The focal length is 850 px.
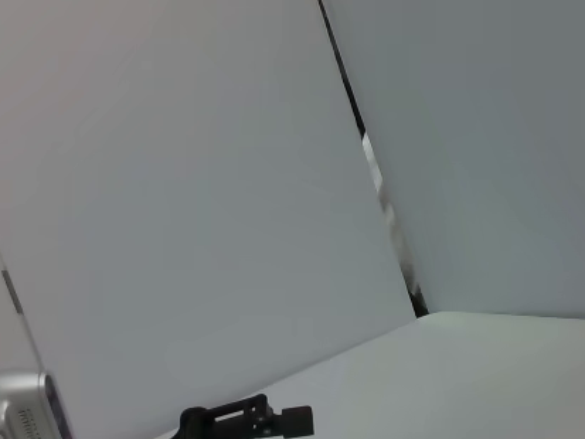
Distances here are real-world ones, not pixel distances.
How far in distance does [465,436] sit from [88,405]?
42.5cm

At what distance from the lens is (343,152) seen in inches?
38.51

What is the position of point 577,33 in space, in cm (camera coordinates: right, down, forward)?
(22.5, -14.8, 67.8)

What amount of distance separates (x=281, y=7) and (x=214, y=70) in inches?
4.19

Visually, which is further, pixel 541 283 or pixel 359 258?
pixel 359 258

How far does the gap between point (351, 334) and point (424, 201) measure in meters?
0.17

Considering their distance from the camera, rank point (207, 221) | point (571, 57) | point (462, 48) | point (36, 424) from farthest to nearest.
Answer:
point (207, 221) → point (462, 48) → point (571, 57) → point (36, 424)

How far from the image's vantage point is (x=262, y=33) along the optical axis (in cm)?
94.7

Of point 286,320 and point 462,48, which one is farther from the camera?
point 286,320

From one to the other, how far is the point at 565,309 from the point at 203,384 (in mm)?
380

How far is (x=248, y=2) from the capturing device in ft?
3.09

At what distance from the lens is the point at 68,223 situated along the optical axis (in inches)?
34.15

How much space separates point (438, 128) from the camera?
88.1cm

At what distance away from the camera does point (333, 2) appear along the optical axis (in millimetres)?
974

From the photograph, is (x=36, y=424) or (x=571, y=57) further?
(x=571, y=57)

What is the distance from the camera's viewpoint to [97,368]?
87.2 centimetres

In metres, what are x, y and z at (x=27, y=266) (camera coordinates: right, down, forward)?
(-0.257, 0.047, 0.853)

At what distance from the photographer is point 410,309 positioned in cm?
100.2

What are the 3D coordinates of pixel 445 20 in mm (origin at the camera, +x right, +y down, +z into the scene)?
(145, -188, 814)

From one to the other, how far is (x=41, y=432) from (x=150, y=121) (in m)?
0.43

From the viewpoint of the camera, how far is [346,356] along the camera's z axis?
0.94 m

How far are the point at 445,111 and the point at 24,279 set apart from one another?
0.45 meters

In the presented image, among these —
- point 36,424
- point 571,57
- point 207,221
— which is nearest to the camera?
point 36,424
